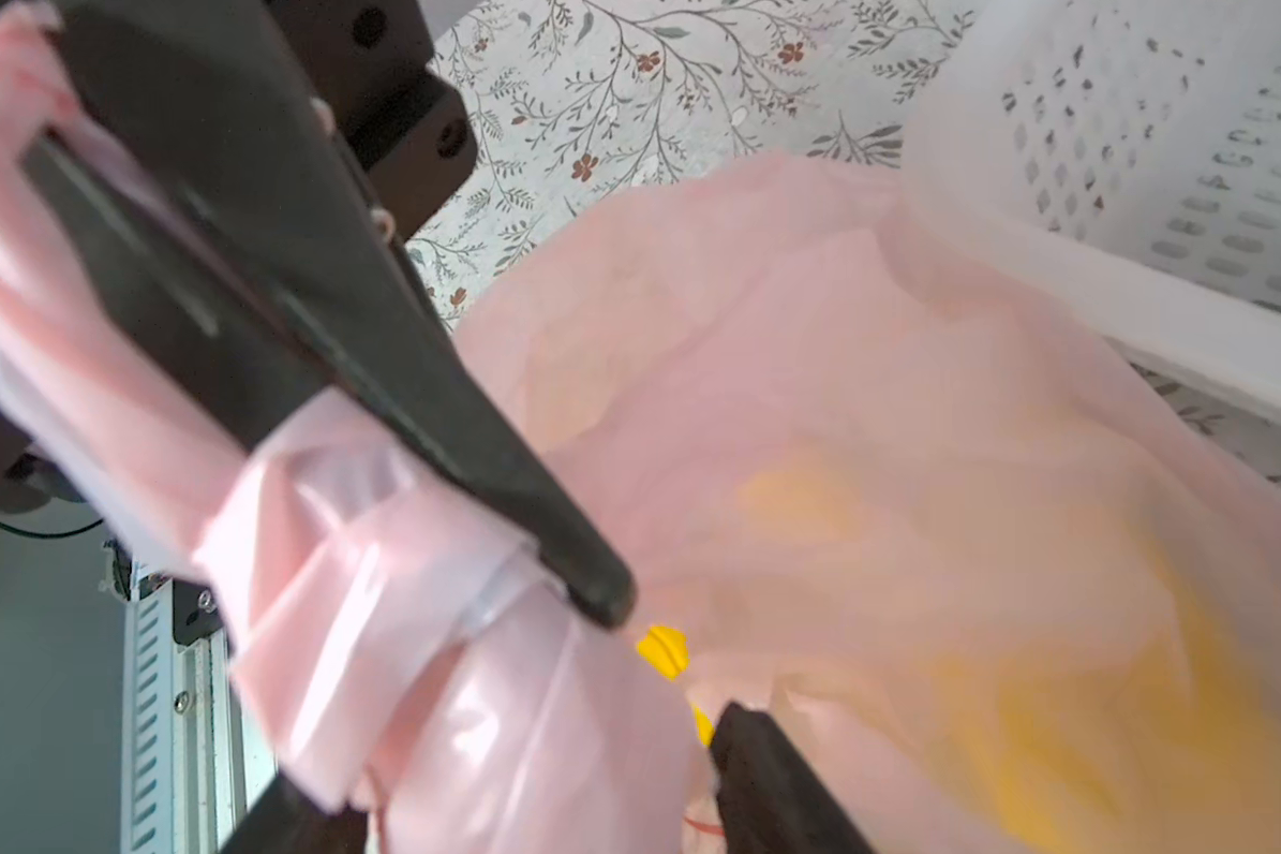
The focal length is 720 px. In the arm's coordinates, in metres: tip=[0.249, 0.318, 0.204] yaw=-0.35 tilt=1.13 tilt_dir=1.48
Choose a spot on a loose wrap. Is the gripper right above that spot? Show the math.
Loose wrap: at (347, 539)
Spot straight below the gripper: (549, 755)
Gap right in the picture ≈ 0.008 m, ignoring height (the point only appears left of the landing spot because of the viewpoint)
Gap up in the picture ≈ 0.009 m
Picture right, in the arm's axes = (cos(yaw), sin(yaw)) = (cos(-0.35), sin(-0.35)) = (0.939, -0.343)
Picture up, in the arm's axes = (-sin(yaw), cos(yaw)) = (0.343, 0.939)
Move = gap right * picture right + gap up * picture up = 0.008 * (0.939, -0.343) + 0.009 * (0.343, 0.939) = (0.011, 0.006) m
Target = tip + move = (0.249, 0.318) + (0.011, 0.006) = (0.260, 0.324) m
Length of the move = sqrt(0.011^2 + 0.006^2) = 0.013 m
Lined up (within 0.02 m)? 0.013 < 0.02, so yes
